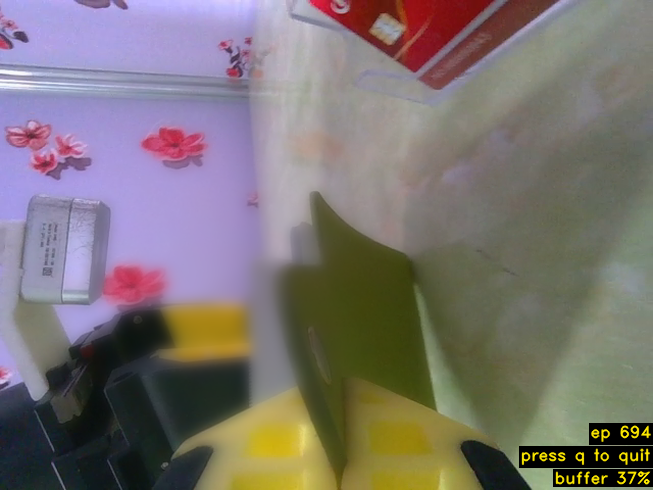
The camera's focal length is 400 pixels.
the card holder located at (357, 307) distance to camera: 12.8 cm
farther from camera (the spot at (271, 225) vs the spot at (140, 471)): the spot at (271, 225)
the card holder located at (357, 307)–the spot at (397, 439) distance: 5.8 cm
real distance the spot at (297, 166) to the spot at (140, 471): 29.4 cm
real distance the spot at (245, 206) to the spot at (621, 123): 71.7 cm
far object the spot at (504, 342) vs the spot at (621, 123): the spot at (504, 342)
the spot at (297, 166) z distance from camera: 37.6 cm
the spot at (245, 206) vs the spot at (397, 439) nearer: the spot at (397, 439)
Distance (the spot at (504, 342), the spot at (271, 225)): 45.3 cm
